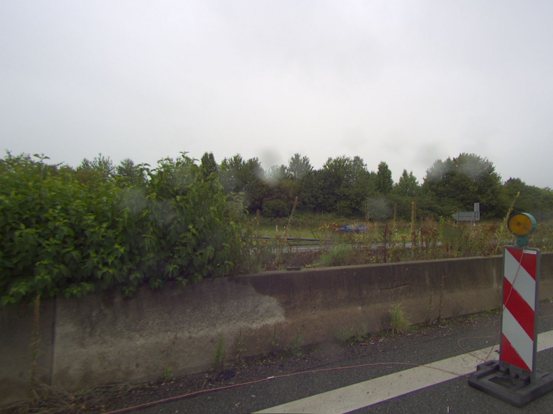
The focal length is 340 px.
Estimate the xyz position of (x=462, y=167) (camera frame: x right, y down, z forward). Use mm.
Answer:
(30905, -6375, 56269)

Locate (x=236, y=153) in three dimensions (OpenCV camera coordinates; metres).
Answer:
(-7.24, -9.43, 62.43)

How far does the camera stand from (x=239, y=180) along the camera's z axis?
56838 millimetres

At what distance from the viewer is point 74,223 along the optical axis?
2.91m

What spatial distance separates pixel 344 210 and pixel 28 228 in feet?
179

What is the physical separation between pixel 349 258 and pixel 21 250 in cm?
363

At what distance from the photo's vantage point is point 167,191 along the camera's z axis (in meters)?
3.24

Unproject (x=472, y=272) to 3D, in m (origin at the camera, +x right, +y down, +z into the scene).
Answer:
(3.08, 0.99, 5.29)

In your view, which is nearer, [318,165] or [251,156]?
[318,165]

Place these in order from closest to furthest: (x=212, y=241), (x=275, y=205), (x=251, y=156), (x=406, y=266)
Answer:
(x=212, y=241) → (x=406, y=266) → (x=275, y=205) → (x=251, y=156)

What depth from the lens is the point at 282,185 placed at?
5747cm

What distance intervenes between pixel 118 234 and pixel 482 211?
208 ft

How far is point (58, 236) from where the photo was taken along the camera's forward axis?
9.41ft

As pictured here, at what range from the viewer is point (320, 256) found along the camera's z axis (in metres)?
4.84

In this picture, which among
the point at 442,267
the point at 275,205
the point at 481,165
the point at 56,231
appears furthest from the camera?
the point at 481,165

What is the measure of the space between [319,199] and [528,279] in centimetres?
5168

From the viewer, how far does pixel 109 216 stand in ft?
10.5

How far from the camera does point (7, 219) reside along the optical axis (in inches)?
105

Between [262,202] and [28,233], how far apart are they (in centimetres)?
5427

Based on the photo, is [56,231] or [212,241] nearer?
[56,231]

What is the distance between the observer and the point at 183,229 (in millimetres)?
3262

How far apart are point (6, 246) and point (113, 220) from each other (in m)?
0.77

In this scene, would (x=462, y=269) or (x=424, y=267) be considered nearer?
(x=424, y=267)
